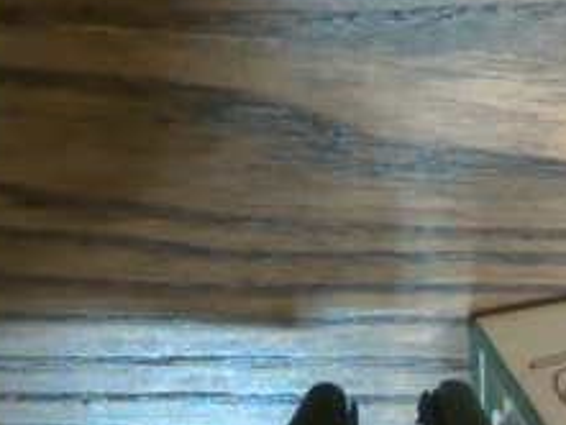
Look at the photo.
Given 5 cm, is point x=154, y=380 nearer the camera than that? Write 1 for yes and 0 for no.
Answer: 0
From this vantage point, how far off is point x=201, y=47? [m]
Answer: It's 0.096 m away.
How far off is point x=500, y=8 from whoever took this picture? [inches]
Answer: About 3.8 in from the camera.
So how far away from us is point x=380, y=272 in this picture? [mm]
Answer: 109 mm from the camera.
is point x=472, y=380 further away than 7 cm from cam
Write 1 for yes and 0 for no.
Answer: 1
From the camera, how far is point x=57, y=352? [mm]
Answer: About 108 mm from the camera.
